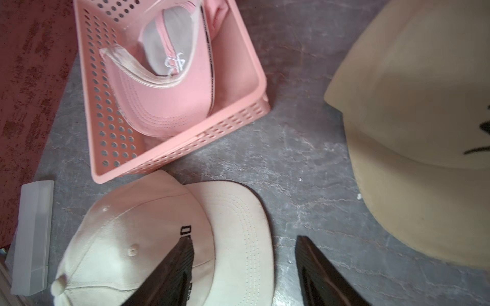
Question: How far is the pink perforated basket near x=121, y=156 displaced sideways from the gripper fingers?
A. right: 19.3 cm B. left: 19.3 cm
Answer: B.

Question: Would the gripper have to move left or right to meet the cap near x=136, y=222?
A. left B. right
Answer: A.

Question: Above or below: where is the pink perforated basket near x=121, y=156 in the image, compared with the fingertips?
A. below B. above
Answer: B.

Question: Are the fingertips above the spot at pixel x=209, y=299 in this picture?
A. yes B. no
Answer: A.

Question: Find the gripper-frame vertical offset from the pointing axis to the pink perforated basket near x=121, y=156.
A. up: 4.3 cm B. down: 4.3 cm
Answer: B.

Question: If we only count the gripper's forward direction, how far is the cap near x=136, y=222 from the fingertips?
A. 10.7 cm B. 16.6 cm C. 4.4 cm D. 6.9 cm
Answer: D.

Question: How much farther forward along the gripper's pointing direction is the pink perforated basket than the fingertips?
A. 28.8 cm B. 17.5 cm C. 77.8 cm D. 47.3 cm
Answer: B.

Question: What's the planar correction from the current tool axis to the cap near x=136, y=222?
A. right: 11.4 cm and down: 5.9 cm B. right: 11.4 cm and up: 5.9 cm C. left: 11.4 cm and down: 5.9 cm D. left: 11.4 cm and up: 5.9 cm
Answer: C.

